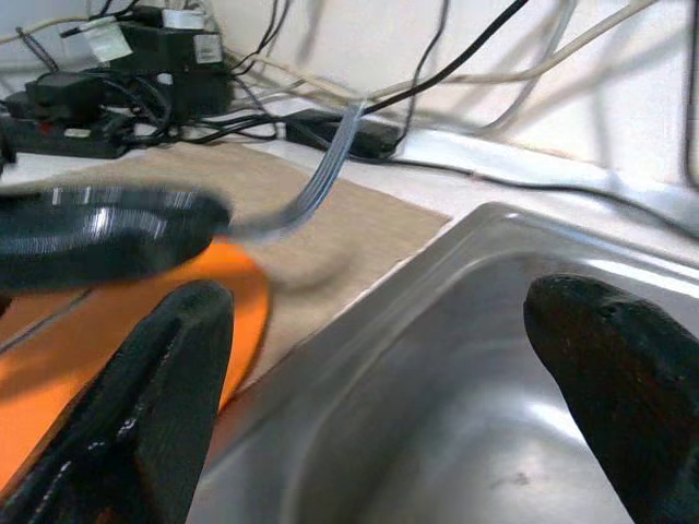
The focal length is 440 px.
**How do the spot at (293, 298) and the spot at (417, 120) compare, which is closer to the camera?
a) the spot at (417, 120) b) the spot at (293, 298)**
b)

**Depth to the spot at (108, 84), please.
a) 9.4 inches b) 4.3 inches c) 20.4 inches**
c)

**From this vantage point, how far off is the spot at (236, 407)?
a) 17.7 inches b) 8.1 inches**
b)

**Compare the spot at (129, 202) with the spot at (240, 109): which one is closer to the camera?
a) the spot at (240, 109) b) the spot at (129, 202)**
b)

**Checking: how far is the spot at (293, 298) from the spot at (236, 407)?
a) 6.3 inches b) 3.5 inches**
b)

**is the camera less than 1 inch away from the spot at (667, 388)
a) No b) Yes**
a)

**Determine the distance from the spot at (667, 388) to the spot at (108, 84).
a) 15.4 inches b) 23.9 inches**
b)

